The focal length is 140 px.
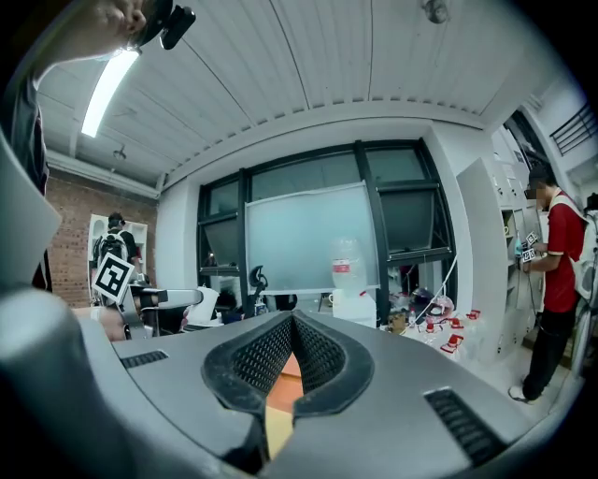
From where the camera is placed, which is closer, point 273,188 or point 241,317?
point 241,317

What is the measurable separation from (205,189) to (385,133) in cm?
284.8

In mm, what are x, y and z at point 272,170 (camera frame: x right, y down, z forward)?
(-368, -1025, 1923)

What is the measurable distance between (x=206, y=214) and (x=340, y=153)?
227.5 cm

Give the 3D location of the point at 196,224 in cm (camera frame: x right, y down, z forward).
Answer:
(-164.3, -26.1, 201.4)

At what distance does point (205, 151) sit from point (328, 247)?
225.2 centimetres

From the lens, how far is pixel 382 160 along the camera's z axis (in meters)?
1.547

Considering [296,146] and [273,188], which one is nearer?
[296,146]

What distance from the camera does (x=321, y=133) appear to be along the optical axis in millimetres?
1388

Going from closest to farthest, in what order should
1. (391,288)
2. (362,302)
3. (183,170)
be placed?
(362,302) → (391,288) → (183,170)

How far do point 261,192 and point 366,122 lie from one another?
162.4cm

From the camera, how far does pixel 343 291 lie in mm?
942

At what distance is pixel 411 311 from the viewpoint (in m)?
1.044

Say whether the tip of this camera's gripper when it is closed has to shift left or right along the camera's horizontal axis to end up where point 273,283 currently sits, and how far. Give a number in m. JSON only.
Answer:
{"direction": "left", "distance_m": 0.294}

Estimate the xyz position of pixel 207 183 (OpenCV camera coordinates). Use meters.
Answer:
(-1.551, -0.989, 2.112)

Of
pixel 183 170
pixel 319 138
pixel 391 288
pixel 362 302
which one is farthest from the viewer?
pixel 183 170

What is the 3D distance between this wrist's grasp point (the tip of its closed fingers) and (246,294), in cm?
178.9

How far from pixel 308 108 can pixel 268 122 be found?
51.3cm

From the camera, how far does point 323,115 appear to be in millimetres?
1294

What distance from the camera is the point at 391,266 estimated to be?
51.09 inches

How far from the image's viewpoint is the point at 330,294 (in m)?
1.600

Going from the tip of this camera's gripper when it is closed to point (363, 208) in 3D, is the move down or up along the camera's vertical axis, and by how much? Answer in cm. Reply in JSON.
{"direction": "up", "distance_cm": 42.7}

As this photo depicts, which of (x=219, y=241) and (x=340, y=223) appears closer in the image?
(x=340, y=223)

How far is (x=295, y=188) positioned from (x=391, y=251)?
145.3cm

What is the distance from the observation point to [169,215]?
1934 mm

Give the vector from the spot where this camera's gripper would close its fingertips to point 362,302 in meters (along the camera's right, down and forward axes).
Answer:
(0.453, 0.374, 0.779)

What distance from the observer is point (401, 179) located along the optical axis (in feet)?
4.867
